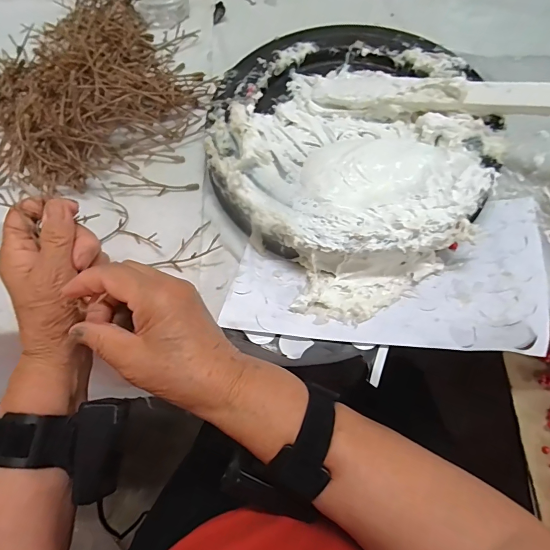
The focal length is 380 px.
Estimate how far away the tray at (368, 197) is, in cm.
37.2
